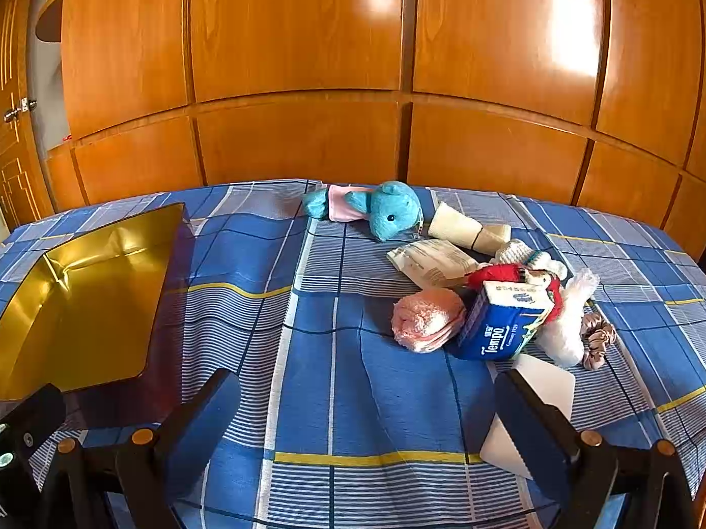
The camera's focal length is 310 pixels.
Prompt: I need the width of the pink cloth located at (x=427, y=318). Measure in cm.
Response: 6.1 cm wide.

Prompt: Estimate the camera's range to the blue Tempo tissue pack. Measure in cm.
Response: 20.0 cm.

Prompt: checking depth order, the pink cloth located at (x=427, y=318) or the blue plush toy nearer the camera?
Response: The pink cloth is nearer.

